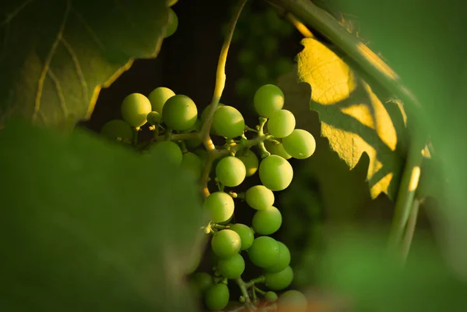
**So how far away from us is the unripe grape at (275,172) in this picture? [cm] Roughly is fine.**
25 cm from the camera.

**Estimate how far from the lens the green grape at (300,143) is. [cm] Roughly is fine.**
The green grape at (300,143) sits about 25 cm away.

